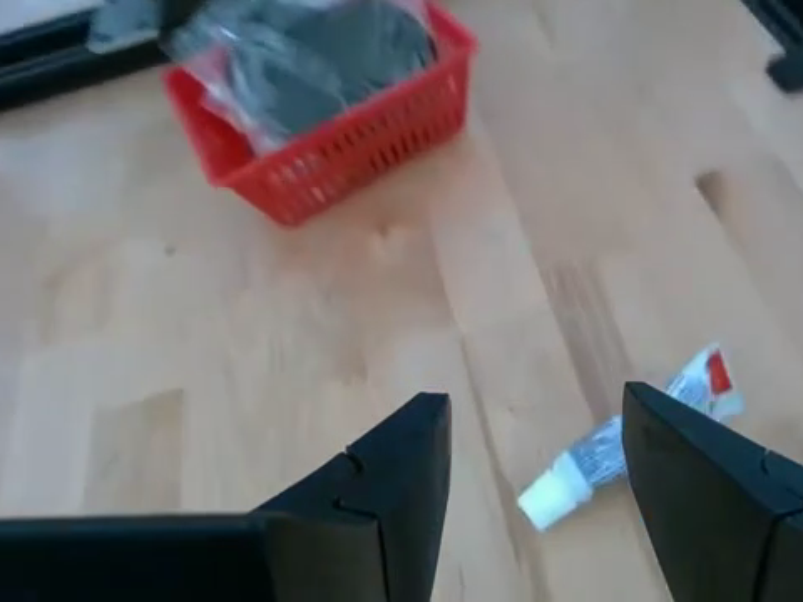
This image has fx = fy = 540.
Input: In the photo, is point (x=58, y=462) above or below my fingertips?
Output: below
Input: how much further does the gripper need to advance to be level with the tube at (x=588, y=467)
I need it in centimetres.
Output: 7.3 centimetres
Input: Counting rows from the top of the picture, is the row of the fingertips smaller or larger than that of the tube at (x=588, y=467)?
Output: smaller
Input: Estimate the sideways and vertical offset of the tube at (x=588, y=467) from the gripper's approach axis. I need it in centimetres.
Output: right by 2.9 centimetres, down by 7.0 centimetres
